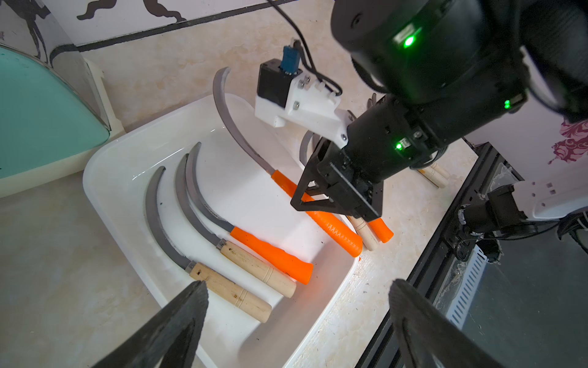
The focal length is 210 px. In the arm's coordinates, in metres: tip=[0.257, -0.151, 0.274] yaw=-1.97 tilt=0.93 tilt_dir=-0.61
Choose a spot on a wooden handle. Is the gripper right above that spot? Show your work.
Wooden handle: at (219, 284)
Spot straight below the gripper: (252, 281)
Gap right in the picture ≈ -0.049 m
Gap up in the picture ≈ -0.002 m
Picture right, in the arm's axes = (cos(yaw), sin(yaw)) = (cos(-1.97), sin(-1.97)) = (-0.389, -0.921)
Picture up, in the arm's axes = (-sin(yaw), cos(yaw)) = (0.921, -0.389)
Move = gap right · picture right + gap up · picture up = -0.049 · (-0.389, -0.921) + (-0.002) · (0.921, -0.389) = (0.017, 0.046) m
New position = tip + move = (0.257, -0.151) + (0.017, 0.046) = (0.274, -0.105) m
Length of the move = √(0.017² + 0.046²) = 0.049 m
Lined up (within 0.02 m)? 0.049 ≥ 0.02, so no
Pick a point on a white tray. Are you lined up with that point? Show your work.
White tray: at (239, 341)
Spot straight below the gripper: (252, 281)
Gap right in the picture ≈ -0.013 m
Gap up in the picture ≈ -0.072 m
Picture right, in the arm's axes = (cos(yaw), sin(yaw)) = (cos(-1.97), sin(-1.97)) = (-0.389, -0.921)
Picture up, in the arm's axes = (-sin(yaw), cos(yaw)) = (0.921, -0.389)
Move = gap right · picture right + gap up · picture up = -0.013 · (-0.389, -0.921) + (-0.072) · (0.921, -0.389) = (-0.061, 0.040) m
New position = tip + move = (0.257, -0.151) + (-0.061, 0.040) = (0.196, -0.111) m
Length of the move = √((-0.061)² + 0.040²) = 0.073 m
Lined up (within 0.02 m)? 0.073 ≥ 0.02, so no
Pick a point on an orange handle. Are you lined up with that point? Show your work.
Orange handle: at (297, 269)
Spot straight below the gripper: (252, 281)
Gap right in the picture ≈ 0.067 m
Gap up in the picture ≈ 0.017 m
Picture right, in the arm's axes = (cos(yaw), sin(yaw)) = (cos(-1.97), sin(-1.97)) = (-0.389, -0.921)
Picture up, in the arm's axes = (-sin(yaw), cos(yaw)) = (0.921, -0.389)
Move = gap right · picture right + gap up · picture up = 0.067 · (-0.389, -0.921) + 0.017 · (0.921, -0.389) = (-0.010, -0.068) m
New position = tip + move = (0.257, -0.151) + (-0.010, -0.068) = (0.247, -0.219) m
Length of the move = √((-0.010)² + (-0.068)²) = 0.069 m
Lined up (within 0.02 m)? 0.069 ≥ 0.02, so no
